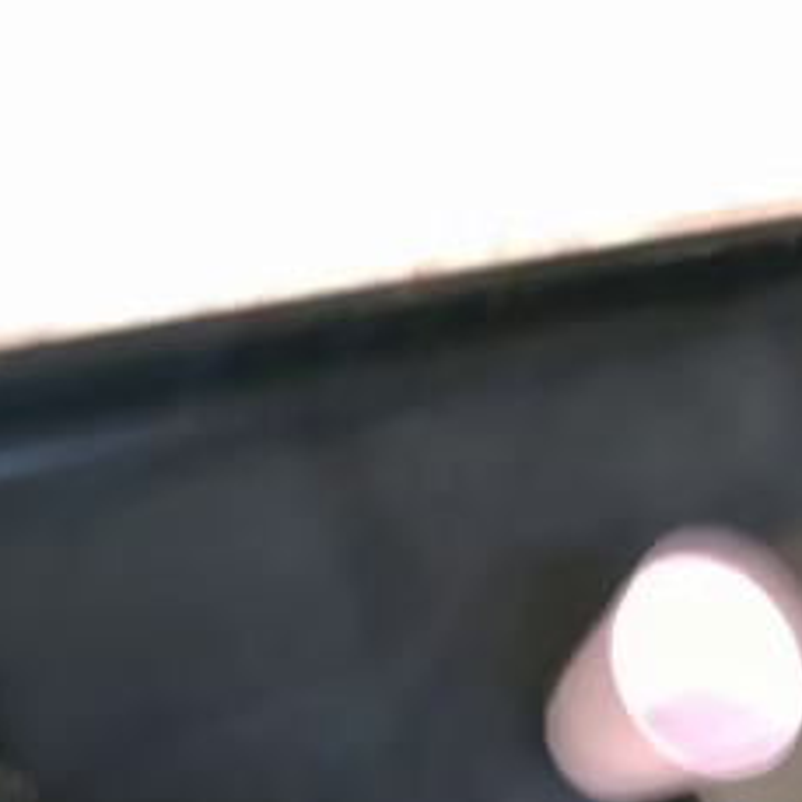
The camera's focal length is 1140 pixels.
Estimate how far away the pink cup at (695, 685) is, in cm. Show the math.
Actual size: about 7.6 cm
Endpoints: (604, 620), (786, 751)
Size in pixels = sqrt((786 - 604)^2 + (751 - 620)^2) = 224 px
Distance from the camera = focal length * actual size / size in pixels = 1140 * 7.6 / 224 = 38.7 cm
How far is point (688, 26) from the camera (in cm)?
45.0
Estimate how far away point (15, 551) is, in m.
0.394
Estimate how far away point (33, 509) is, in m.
0.405
